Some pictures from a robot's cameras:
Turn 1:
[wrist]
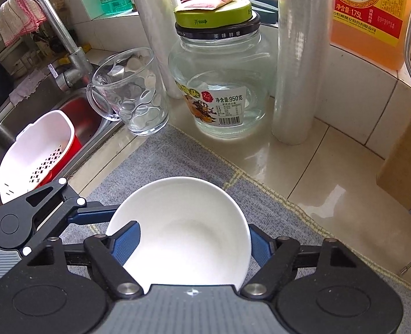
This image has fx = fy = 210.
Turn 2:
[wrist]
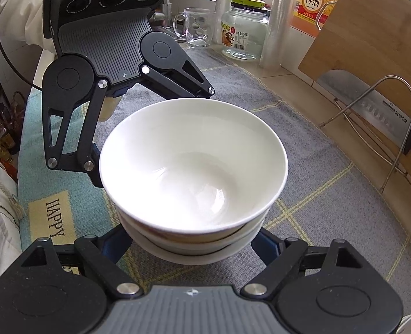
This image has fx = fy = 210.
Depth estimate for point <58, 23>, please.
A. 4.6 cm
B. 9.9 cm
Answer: B
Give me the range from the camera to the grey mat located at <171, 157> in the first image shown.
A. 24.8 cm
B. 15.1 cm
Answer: A
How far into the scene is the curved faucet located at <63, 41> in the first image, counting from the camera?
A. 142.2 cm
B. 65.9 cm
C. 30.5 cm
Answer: C
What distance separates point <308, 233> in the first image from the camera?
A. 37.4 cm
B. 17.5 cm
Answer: B
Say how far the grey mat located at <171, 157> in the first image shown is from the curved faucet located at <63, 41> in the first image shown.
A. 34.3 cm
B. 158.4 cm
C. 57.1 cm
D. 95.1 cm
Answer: A
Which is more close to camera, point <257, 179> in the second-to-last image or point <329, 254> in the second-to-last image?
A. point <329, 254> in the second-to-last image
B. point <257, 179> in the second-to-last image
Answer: A
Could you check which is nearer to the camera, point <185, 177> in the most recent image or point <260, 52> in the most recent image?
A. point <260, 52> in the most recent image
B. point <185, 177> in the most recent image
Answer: B
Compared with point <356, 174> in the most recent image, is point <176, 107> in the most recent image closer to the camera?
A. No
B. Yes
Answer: B
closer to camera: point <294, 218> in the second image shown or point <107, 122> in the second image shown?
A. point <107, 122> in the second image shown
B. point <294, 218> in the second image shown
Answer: B
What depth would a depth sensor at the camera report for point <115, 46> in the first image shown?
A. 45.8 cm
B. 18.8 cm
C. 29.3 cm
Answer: A
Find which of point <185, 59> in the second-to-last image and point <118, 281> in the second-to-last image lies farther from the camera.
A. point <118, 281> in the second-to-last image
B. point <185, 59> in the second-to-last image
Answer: B
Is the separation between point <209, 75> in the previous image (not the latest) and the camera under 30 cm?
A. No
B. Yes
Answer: B
